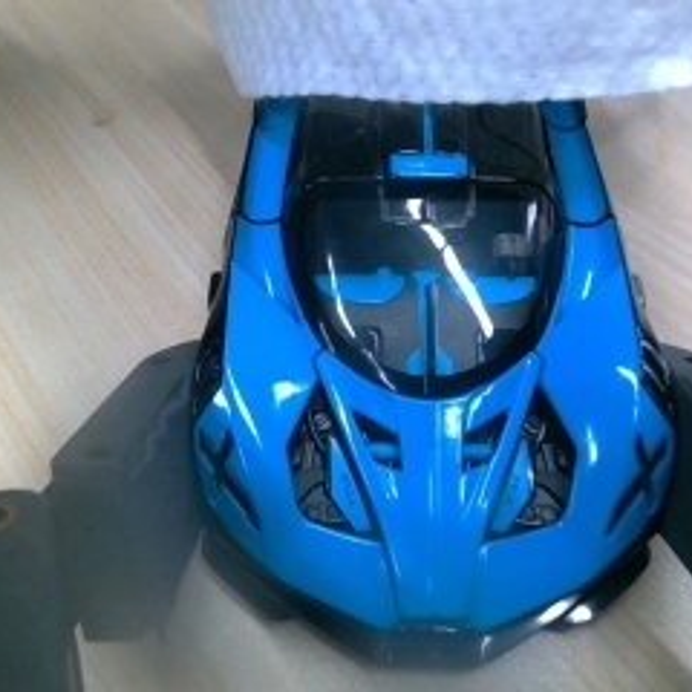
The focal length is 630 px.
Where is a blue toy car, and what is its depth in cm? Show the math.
Location: (431, 410)
Opposite edges: (194, 380), (667, 380)
Apparent size = 667 − 194 = 473 px
Real size ≈ 5.9 cm
Depth = focal length × real size ÷ apparent size = 630 × 5.9 ÷ 473 = 7.9 cm
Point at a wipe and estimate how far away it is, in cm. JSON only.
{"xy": [439, 50], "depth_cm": 9.4}
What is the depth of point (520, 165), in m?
0.087
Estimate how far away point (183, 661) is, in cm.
9.1
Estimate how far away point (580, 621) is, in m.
0.086
